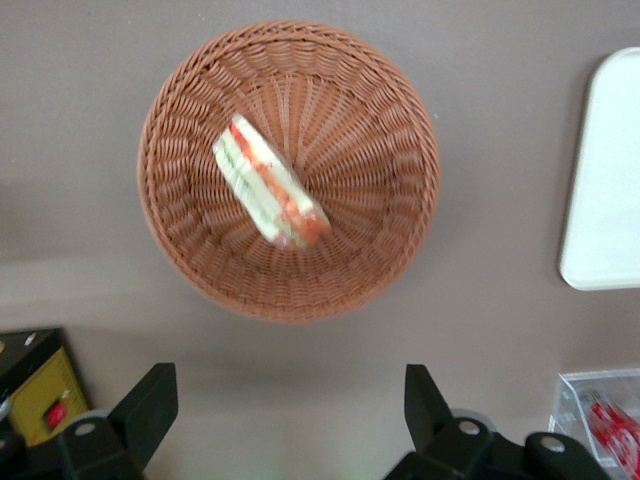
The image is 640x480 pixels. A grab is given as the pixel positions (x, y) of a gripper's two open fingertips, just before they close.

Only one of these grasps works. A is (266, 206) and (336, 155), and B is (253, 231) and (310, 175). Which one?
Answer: B

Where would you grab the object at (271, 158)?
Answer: [[245, 227], [311, 173]]

